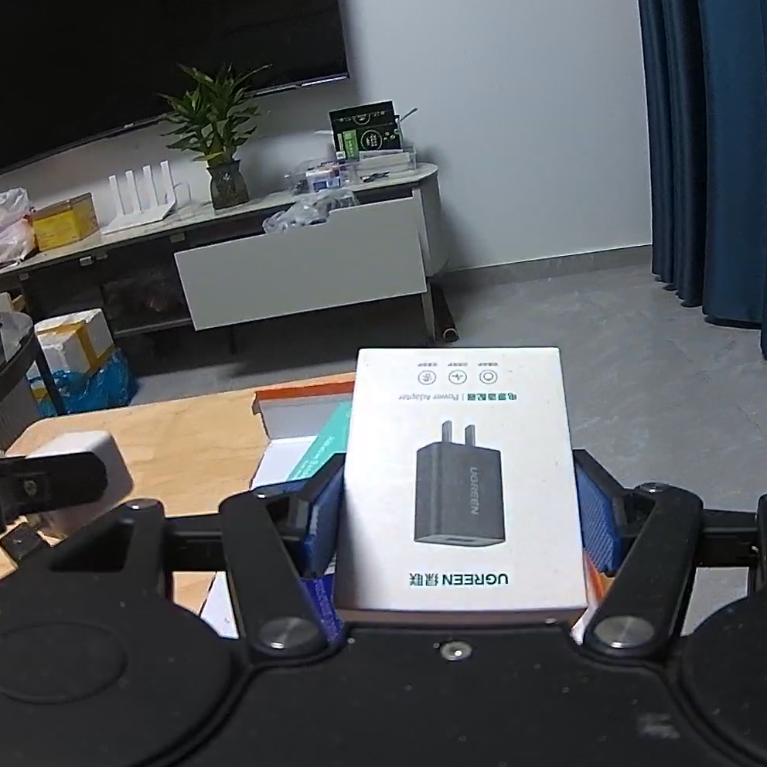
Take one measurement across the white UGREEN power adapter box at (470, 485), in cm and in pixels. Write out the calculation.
Physical size ~ 5.0 cm
Edge pixels: (344, 487), (574, 484)
Apparent size = sqrt((574 - 344)**2 + (487 - 484)**2) = 230 px
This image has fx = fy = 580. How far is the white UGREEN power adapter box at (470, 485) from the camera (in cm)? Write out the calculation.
Depth = focal length * physical size / apparent size = 580 * 5.0 / 230 = 12.6 cm
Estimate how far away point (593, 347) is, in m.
1.386
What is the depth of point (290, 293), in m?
1.324
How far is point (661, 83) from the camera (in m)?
1.428
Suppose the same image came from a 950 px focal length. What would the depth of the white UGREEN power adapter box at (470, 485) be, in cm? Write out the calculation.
Depth = focal length * physical size / apparent size = 950 * 5.0 / 230 = 20.7 cm
